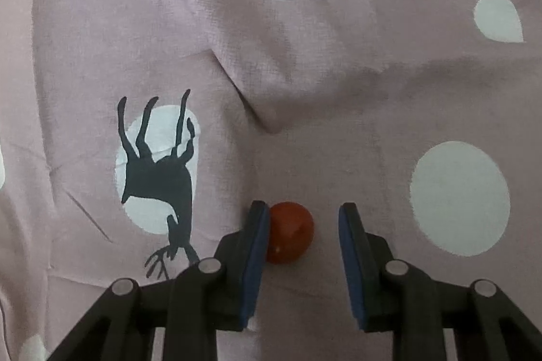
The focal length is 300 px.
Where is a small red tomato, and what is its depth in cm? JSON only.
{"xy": [290, 232], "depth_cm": 12.4}
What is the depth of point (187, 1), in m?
0.130
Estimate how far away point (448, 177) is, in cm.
15.8
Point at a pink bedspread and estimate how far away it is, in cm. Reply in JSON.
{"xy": [356, 26], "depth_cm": 16.4}
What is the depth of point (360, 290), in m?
0.074
